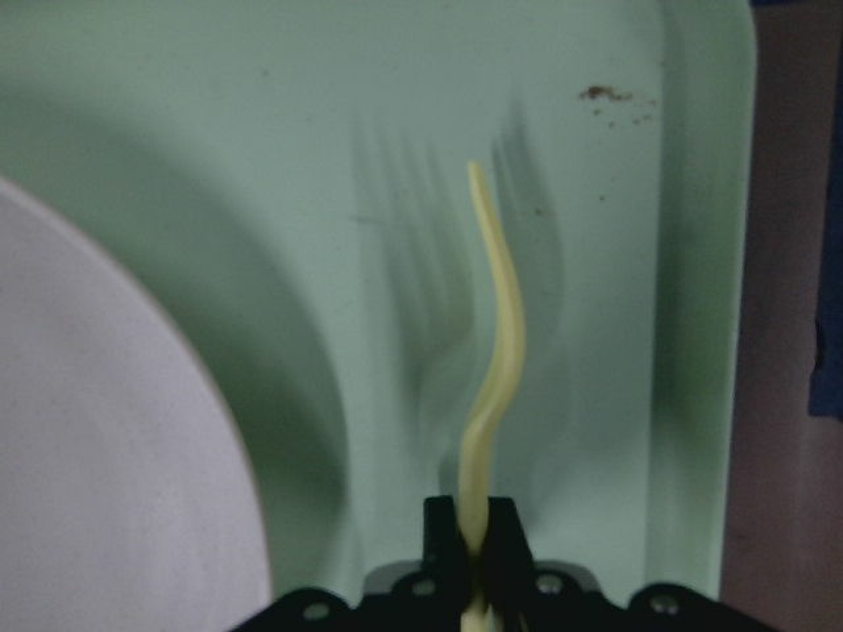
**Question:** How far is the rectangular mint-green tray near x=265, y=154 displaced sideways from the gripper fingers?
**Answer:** About 4.8cm left, I think.

